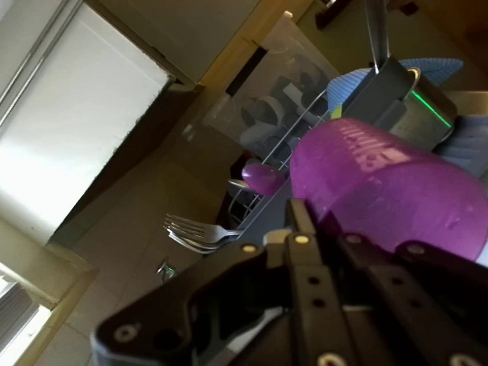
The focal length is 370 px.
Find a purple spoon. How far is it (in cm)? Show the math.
Position in the image: (264, 179)
Endpoints: (247, 164), (276, 190)
Span in pixels = √((276 - 247)² + (190 - 164)²) = 39 px
True span ≈ 4.4 cm
Depth = focal length × true span / span in pixels = 370 × 4.4 / 39 = 41.7 cm
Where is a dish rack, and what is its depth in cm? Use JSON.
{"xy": [269, 211], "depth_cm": 41.6}
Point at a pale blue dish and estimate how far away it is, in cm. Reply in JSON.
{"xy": [439, 71], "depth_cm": 53.8}
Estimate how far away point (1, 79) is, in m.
0.489
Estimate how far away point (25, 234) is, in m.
0.543
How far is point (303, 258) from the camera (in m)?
0.113
